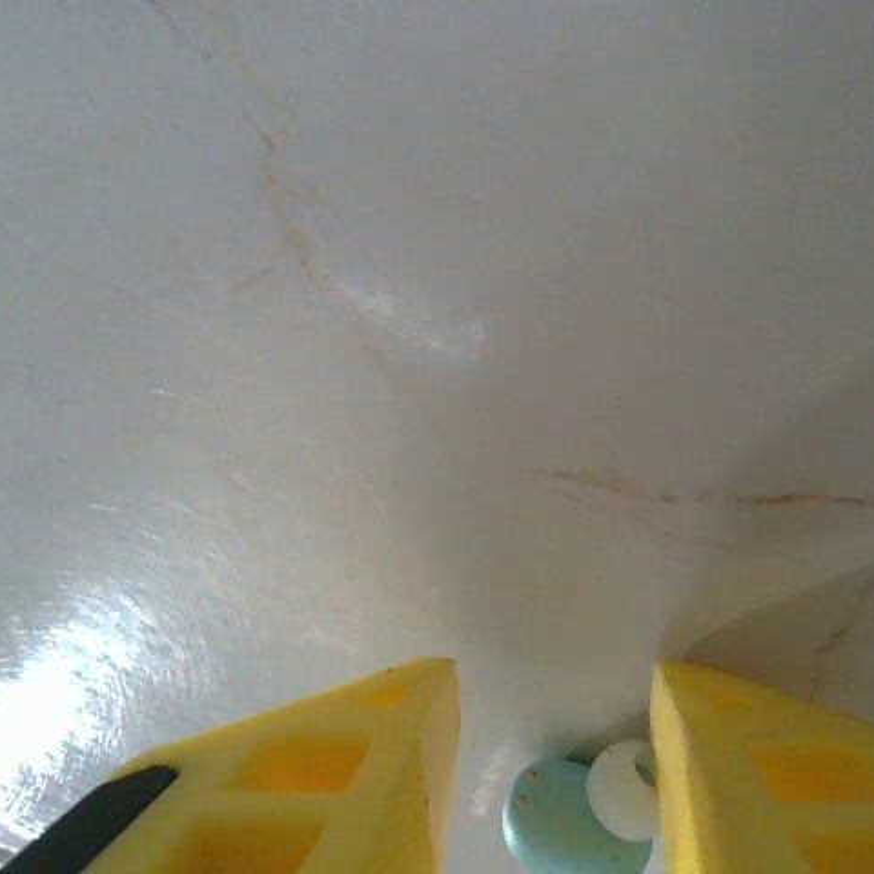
Own-frame vertical end effector shift toward the loose earbud near (563, 816) - down
the loose earbud near (563, 816) depth estimate - 10.0 cm
